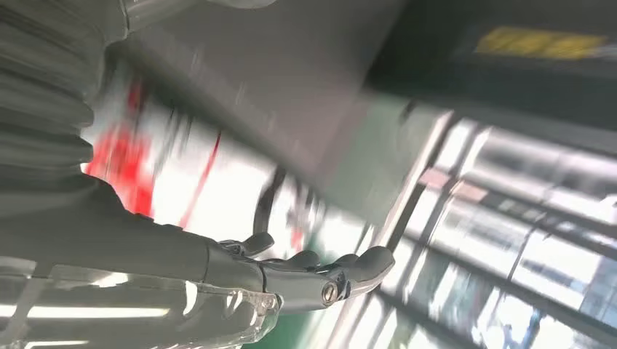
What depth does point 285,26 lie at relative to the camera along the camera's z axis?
0.834 feet

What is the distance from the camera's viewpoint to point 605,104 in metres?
0.258

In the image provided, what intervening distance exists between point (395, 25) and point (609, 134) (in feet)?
0.712

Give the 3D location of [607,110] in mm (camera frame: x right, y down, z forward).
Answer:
(248, -57, 257)

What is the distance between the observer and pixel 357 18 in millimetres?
300

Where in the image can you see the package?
(189,174)

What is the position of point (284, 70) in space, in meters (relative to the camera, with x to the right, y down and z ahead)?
(-0.020, -0.096, 0.277)

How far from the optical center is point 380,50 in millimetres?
344

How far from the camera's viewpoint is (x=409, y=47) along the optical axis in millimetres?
347

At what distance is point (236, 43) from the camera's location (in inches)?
9.29

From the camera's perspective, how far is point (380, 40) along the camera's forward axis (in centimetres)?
33.5

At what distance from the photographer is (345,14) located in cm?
28.7
